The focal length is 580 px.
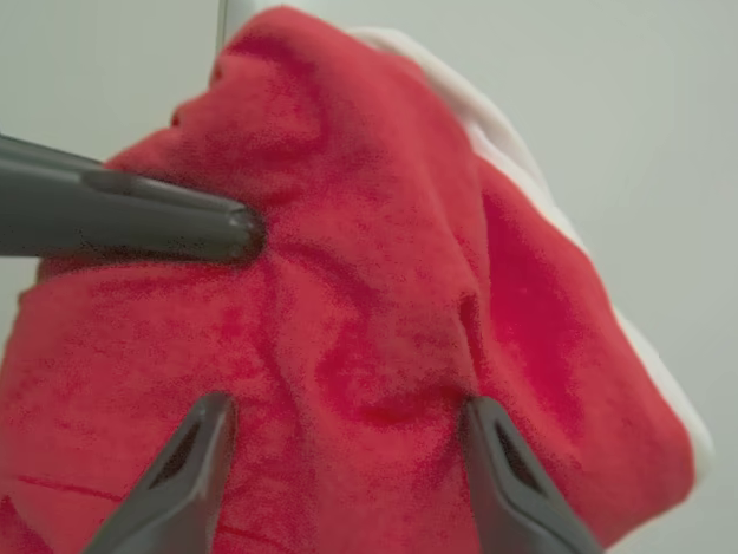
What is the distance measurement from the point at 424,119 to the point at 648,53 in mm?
608

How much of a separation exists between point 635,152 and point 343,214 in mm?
610

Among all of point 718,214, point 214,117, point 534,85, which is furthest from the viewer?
point 534,85

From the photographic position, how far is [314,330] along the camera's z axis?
0.107m

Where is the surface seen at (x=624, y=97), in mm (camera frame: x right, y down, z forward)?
(264, -185, 640)

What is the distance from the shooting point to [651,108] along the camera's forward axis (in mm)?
623

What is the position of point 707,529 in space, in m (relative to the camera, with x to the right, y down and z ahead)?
(0.370, 0.273, 0.594)

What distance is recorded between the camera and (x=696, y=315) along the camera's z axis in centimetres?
59.9

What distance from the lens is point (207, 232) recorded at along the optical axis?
0.104 metres

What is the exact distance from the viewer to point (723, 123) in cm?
57.7

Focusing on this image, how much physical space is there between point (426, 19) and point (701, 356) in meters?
0.538

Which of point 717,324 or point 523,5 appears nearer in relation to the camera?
point 717,324

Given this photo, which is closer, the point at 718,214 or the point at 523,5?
the point at 718,214

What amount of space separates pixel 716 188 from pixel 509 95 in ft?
0.858

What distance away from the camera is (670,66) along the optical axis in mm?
607

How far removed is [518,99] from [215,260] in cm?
68.4

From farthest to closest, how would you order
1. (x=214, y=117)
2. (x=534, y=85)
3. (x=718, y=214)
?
(x=534, y=85) > (x=718, y=214) > (x=214, y=117)

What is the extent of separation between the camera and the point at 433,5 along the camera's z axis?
2.630ft

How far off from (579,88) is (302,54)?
2.097 feet

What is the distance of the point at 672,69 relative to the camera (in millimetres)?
606

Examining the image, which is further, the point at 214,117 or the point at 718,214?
the point at 718,214

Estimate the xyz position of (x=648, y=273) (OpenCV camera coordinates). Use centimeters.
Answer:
(29.8, -0.3, 63.1)

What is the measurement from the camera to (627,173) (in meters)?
0.642
